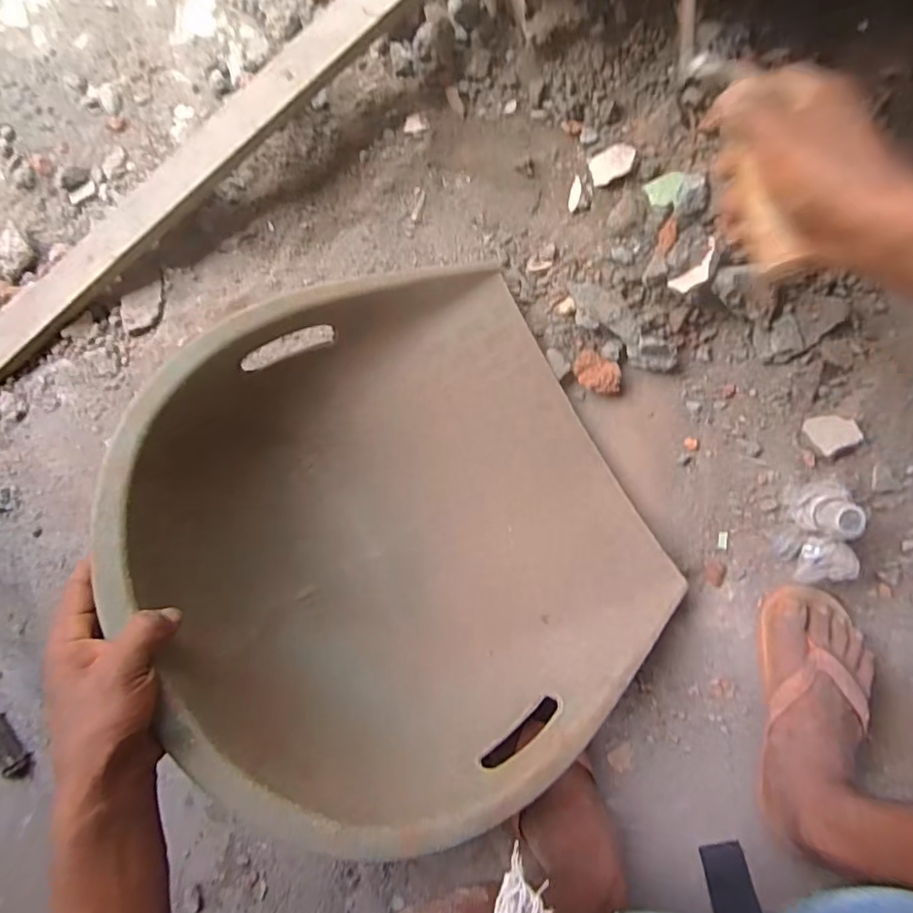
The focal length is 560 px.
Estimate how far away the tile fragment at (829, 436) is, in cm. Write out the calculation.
Endpoints: (801, 432), (863, 432)
Real size ≈ 5.5 cm
Apparent size = 863 - 801 = 62 px
Depth = focal length * real size / apparent size = 560 * 5.5 / 62 = 49.7 cm
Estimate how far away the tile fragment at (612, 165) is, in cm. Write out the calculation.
Endpoints: (590, 176), (636, 151)
Real size ≈ 4.6 cm
Apparent size = sqrt((636 - 590)^2 + (176 - 151)^2) = 52 px
Depth = focal length * real size / apparent size = 560 * 4.6 / 52 = 49.5 cm
